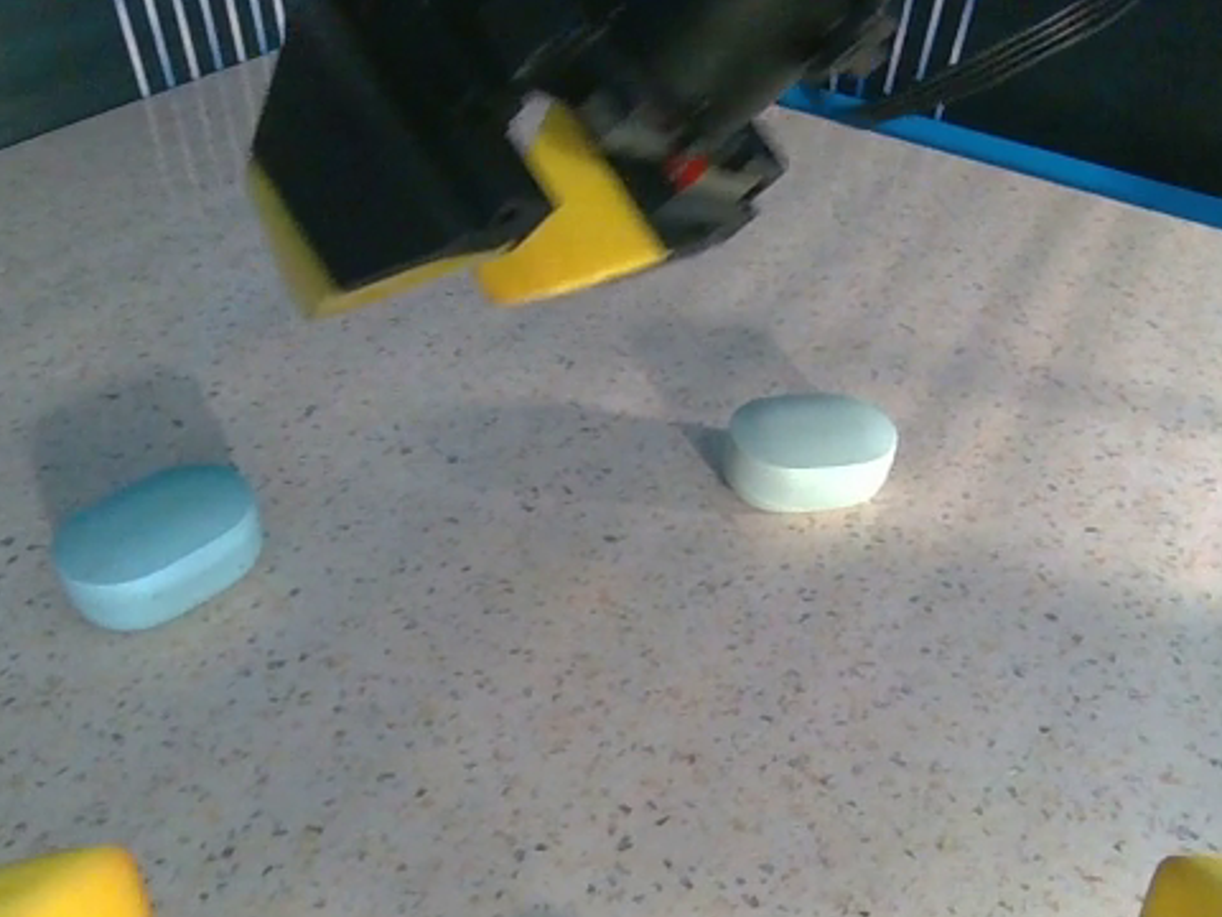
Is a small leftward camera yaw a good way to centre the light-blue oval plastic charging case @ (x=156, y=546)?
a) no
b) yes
b)
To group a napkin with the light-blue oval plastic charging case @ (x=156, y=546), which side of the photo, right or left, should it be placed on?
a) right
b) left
b)
